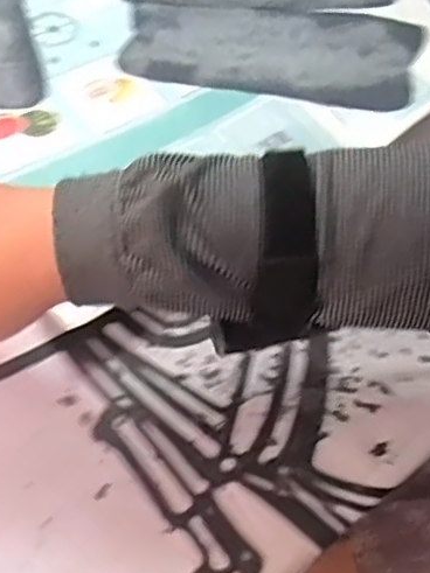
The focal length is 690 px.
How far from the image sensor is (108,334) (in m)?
0.433

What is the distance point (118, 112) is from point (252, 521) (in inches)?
11.99

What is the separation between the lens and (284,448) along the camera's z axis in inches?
15.88

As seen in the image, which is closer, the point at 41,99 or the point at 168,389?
the point at 168,389

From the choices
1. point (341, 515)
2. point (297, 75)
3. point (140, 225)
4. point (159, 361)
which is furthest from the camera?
point (297, 75)

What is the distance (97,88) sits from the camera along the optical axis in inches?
20.75

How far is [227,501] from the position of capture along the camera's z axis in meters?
0.390

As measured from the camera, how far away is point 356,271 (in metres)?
0.303

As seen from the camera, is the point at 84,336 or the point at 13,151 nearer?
the point at 84,336

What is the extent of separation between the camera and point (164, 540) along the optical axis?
0.381 meters

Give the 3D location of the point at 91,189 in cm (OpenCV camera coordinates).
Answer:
(-5.6, -4.5, 31.8)

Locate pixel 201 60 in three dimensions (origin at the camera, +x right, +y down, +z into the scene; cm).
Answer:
(-1.0, -18.1, 54.2)

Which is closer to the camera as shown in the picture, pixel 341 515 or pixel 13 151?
pixel 341 515

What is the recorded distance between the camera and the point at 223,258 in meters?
0.303

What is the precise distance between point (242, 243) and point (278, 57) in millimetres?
290

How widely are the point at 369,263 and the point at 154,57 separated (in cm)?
31.9

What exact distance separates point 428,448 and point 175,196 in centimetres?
21.9

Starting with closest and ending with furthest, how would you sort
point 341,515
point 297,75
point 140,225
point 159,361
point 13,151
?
point 140,225 → point 341,515 → point 159,361 → point 13,151 → point 297,75

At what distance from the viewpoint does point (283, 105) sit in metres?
0.511

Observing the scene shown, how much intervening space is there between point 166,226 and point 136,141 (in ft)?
0.708

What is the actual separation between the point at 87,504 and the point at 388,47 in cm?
40.0

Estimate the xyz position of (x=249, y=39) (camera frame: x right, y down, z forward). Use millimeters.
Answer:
(28, -200, 545)

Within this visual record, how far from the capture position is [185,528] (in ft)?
1.259
